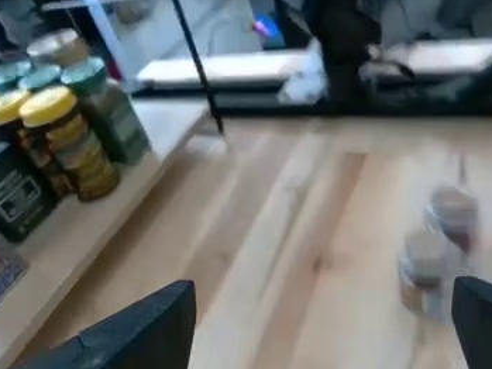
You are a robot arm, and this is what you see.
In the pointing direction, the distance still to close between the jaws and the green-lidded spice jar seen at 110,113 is 370mm.
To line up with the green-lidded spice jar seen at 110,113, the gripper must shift left.
